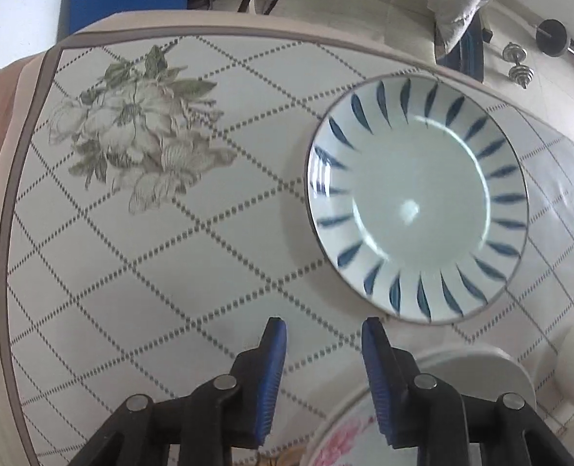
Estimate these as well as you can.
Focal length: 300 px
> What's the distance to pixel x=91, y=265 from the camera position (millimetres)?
Depth: 190 millimetres.
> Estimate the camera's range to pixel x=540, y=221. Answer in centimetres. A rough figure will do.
Roughly 21 centimetres.
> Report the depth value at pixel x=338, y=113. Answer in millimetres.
Estimated at 183 millimetres.
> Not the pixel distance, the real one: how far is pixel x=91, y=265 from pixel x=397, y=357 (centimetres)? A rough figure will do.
It comes to 21 centimetres.
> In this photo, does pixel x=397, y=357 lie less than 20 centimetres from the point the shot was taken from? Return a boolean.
True
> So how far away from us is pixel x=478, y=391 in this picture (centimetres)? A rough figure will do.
15 centimetres or so.
